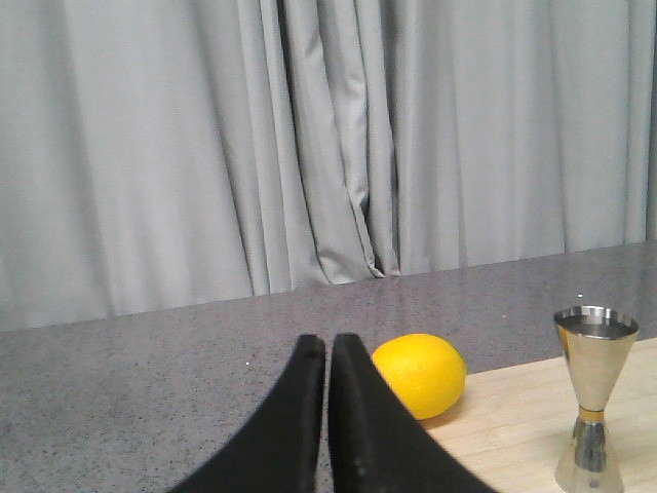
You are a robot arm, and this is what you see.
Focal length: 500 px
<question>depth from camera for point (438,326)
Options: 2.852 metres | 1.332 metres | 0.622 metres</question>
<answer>0.622 metres</answer>
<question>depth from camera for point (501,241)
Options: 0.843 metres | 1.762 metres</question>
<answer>0.843 metres</answer>
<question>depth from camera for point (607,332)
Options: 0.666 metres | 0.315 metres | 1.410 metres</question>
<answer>0.315 metres</answer>
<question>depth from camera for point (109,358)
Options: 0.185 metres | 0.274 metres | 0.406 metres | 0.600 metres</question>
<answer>0.600 metres</answer>
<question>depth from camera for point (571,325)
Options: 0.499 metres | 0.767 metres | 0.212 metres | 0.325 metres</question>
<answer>0.325 metres</answer>
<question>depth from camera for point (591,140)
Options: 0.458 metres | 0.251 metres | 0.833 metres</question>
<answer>0.833 metres</answer>
